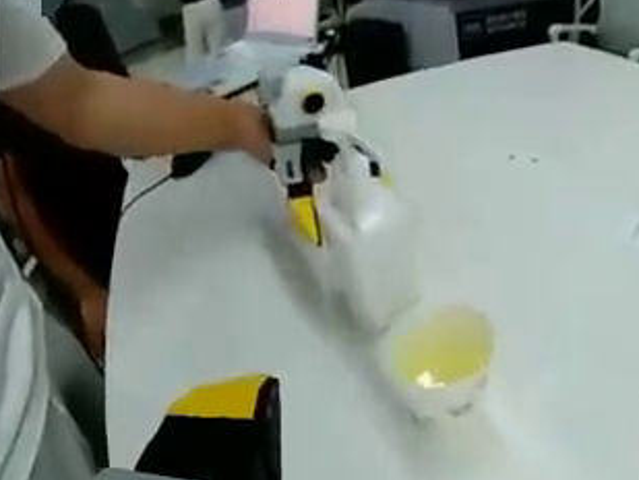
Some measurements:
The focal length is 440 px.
Operator: Work out how far the bottle at (367, 243) is from the camera's viewpoint.
Robot: 0.328m
Operator: Depth estimate for the spot at (491, 189), please.
Robot: 0.515m
Operator: Is the spot at (348, 398) more remote from the camera than the small pale cup at (439, 356)? (yes/no)
Robot: Yes
Operator: What's the depth to the spot at (493, 274)?
Robot: 0.404m
